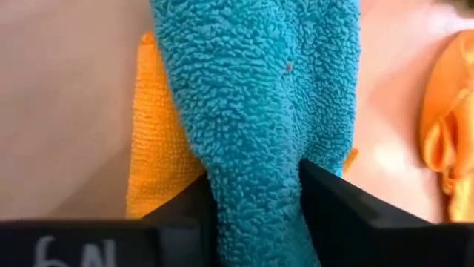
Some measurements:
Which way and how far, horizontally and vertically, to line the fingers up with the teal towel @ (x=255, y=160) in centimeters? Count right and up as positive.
-0.4, 2.1

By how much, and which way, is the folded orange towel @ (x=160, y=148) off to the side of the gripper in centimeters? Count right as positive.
-3.7

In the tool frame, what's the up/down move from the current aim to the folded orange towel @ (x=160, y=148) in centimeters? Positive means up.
2.1

